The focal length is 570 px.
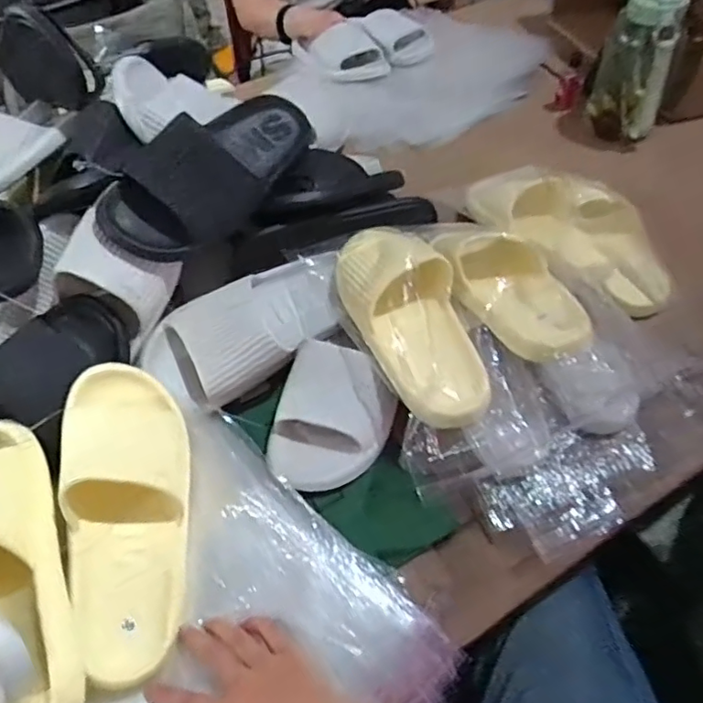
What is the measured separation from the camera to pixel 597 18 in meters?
0.82

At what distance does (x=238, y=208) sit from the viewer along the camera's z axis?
62.7 centimetres

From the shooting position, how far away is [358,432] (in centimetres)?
56.3

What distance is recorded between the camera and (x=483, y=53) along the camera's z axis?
933mm

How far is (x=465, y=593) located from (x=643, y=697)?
7.66 inches

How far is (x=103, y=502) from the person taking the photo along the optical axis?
45.5 centimetres

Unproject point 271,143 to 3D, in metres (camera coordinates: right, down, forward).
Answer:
(-0.090, -0.235, 0.641)

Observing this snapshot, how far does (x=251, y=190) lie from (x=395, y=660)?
1.563 feet

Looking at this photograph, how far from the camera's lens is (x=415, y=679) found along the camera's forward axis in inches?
18.42

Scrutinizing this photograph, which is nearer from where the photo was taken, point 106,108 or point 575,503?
point 575,503

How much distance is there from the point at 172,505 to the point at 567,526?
1.142ft

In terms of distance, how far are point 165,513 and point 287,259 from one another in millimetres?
302

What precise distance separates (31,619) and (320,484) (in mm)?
255

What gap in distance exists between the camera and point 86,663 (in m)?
0.43

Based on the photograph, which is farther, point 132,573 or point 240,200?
point 240,200

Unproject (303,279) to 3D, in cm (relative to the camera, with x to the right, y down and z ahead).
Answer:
(-5.3, -8.0, 63.1)

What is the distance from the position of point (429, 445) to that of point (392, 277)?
179mm

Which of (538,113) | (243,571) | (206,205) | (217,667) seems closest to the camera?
(217,667)

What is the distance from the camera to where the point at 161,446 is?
524 millimetres

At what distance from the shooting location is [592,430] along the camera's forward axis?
1.906 feet

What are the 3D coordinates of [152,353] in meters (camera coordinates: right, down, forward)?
(-0.205, 0.002, 0.584)

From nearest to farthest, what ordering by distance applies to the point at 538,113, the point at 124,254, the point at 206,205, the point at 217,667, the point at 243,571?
the point at 217,667 < the point at 243,571 < the point at 124,254 < the point at 206,205 < the point at 538,113

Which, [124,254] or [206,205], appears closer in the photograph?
[124,254]
